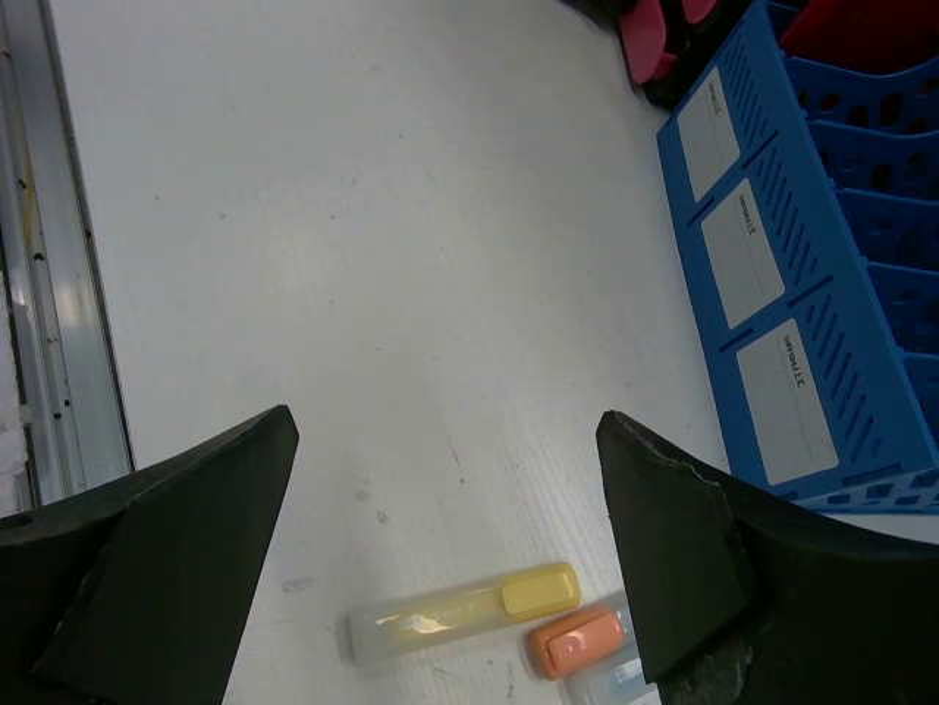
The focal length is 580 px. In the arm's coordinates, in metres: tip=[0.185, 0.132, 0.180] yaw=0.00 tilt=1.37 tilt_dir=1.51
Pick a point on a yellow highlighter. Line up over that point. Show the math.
Yellow highlighter: pixel (448, 616)
Going straight down, the gripper lands at: (365, 535)
Offset right in the image ≈ 0.043 m
Offset up in the image ≈ -0.037 m
Image right, in the arm's axes = (cos(yaw), sin(yaw)) = (cos(0.00), sin(0.00)) = (1.000, 0.000)
Image up, in the arm's axes = (-sin(yaw), cos(yaw)) = (0.000, 1.000)
Move = offset right × image right + offset up × image up = 0.043 × (1.000, 0.000) + (-0.037) × (0.000, 1.000) = (0.043, -0.037) m
Goal = tip + move = (0.185, 0.132) + (0.043, -0.037) = (0.228, 0.095) m
Distance to move = √(0.043² + (-0.037)²) = 0.057 m
Lined up before the move (within 0.02 m)? 0.057 ≥ 0.02, so no
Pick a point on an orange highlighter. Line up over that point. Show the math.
Orange highlighter: pixel (589, 635)
Going straight down, the gripper lands at: (365, 535)
Offset right in the image ≈ 0.113 m
Offset up in the image ≈ -0.046 m
Image right, in the arm's axes = (cos(yaw), sin(yaw)) = (cos(0.00), sin(0.00)) = (1.000, 0.000)
Image up, in the arm's axes = (-sin(yaw), cos(yaw)) = (0.000, 1.000)
Move = offset right × image right + offset up × image up = 0.113 × (1.000, 0.000) + (-0.046) × (0.000, 1.000) = (0.113, -0.046) m
Goal = tip + move = (0.185, 0.132) + (0.113, -0.046) = (0.298, 0.086) m
Distance to move = √(0.113² + (-0.046)²) = 0.122 m
Lined up before the move (within 0.02 m)? 0.122 ≥ 0.02, so no
